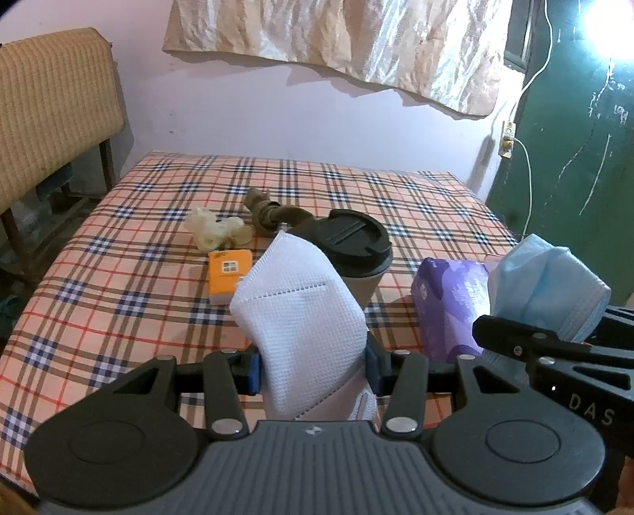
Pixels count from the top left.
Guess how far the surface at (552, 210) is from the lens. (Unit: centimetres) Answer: Approximately 80.8 cm.
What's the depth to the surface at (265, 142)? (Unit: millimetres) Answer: Approximately 1056 mm.
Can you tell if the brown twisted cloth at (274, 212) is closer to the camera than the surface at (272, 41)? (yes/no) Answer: Yes.
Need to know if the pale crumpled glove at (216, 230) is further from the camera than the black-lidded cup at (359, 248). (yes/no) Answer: Yes.
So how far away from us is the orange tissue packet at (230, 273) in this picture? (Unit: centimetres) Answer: Approximately 34.1 cm.
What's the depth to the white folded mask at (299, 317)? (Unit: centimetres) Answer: Approximately 12.8 cm.
